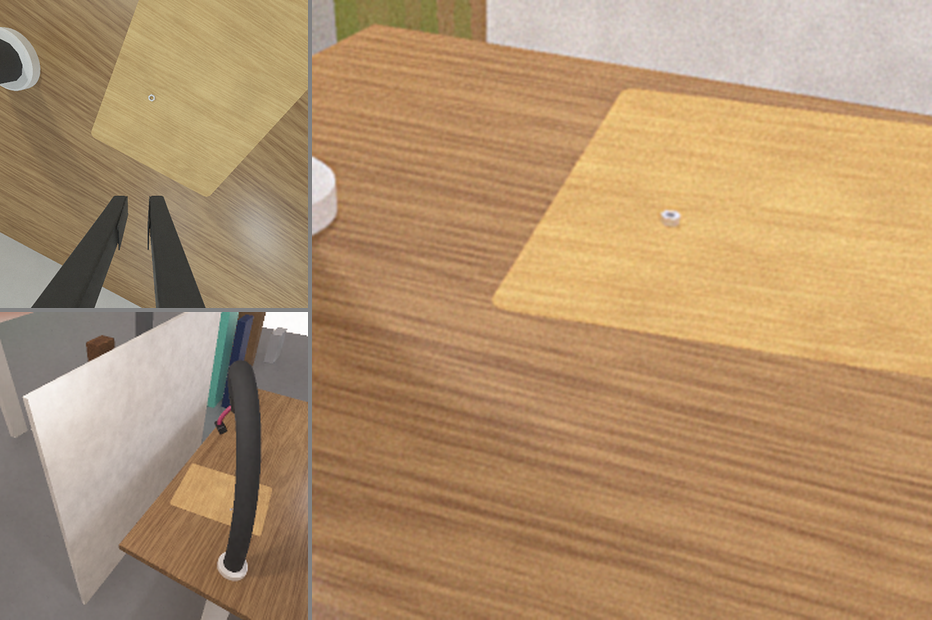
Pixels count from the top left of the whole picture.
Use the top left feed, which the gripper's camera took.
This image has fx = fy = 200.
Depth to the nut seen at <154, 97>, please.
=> 308 millimetres
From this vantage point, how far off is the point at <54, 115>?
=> 362 millimetres
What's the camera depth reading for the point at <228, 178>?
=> 359 millimetres
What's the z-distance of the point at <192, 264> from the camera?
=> 495 millimetres
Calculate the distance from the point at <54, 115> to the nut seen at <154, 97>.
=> 188 millimetres
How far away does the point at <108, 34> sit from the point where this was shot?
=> 283 millimetres
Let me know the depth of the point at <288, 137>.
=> 305 millimetres
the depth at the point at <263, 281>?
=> 478 millimetres
